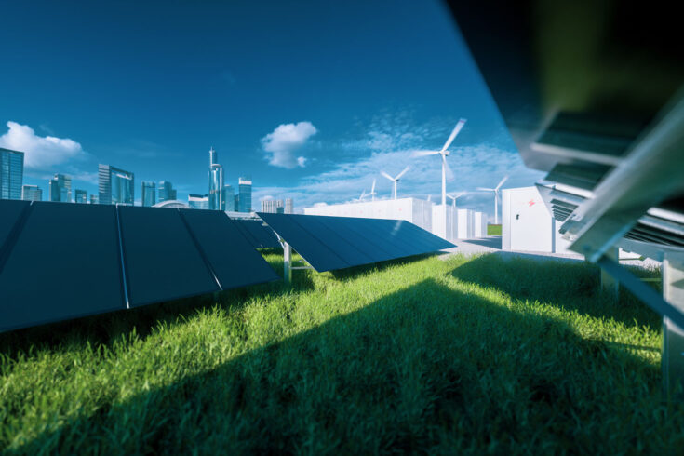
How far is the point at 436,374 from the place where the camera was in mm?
2340

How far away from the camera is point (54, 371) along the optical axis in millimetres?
2156

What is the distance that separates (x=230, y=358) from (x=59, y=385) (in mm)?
1368

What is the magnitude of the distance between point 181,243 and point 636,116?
4987mm

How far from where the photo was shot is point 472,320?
11.6 feet

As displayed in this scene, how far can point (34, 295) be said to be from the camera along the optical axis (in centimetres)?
236

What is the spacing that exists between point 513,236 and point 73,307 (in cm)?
2073

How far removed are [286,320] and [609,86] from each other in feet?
12.4

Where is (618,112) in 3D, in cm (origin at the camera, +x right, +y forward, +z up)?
(130, 107, 55)

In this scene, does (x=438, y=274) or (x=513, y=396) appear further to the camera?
(x=438, y=274)

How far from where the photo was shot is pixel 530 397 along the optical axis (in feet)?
7.09

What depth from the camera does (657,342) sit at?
2.91 metres

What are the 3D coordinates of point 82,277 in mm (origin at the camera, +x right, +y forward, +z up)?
(-3073, 2693, -589)

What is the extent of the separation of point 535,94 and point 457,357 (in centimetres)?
260

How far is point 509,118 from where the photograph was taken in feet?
4.24

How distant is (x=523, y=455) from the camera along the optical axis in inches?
62.6

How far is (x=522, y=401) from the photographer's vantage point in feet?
6.54

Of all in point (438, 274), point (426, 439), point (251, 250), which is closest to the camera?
point (426, 439)

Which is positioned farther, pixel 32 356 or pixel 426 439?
pixel 32 356

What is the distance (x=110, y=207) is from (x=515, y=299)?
7693mm

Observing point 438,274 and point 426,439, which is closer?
point 426,439

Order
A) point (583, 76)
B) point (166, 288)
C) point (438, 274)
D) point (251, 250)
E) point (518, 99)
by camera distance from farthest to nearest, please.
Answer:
point (438, 274) > point (251, 250) > point (166, 288) > point (518, 99) > point (583, 76)

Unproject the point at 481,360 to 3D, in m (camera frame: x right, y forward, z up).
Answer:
(1.57, 2.56, -1.49)
